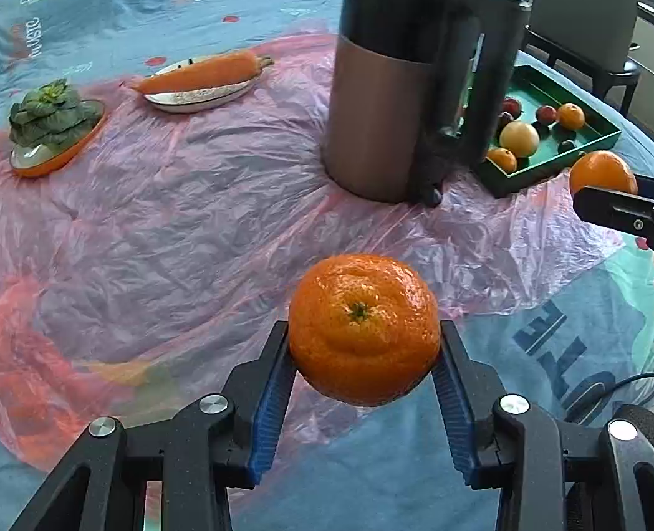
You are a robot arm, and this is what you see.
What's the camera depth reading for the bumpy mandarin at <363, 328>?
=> 9.1 centimetres
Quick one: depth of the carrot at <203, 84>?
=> 48.8 centimetres
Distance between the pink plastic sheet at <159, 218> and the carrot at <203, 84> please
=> 25.1 centimetres
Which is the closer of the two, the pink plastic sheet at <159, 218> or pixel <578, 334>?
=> pixel <578, 334>
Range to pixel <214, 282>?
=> 31.4 centimetres
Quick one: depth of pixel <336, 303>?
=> 9.4 centimetres
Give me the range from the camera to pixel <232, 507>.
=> 20.8 centimetres
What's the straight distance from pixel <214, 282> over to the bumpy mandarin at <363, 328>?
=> 24.7 centimetres
